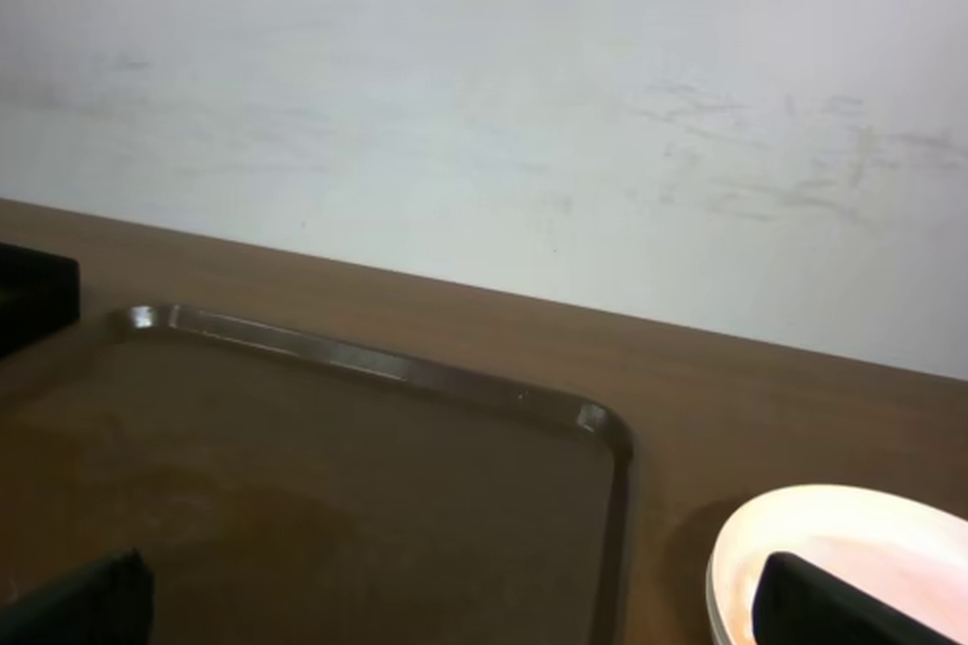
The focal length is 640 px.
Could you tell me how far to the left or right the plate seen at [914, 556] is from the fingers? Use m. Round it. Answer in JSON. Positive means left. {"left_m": -0.25}
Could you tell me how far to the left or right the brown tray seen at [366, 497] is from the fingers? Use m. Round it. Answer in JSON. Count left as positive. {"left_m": 0.05}
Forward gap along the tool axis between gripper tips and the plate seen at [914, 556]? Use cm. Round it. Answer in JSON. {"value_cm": 19}
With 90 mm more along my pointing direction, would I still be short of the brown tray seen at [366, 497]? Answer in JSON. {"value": true}
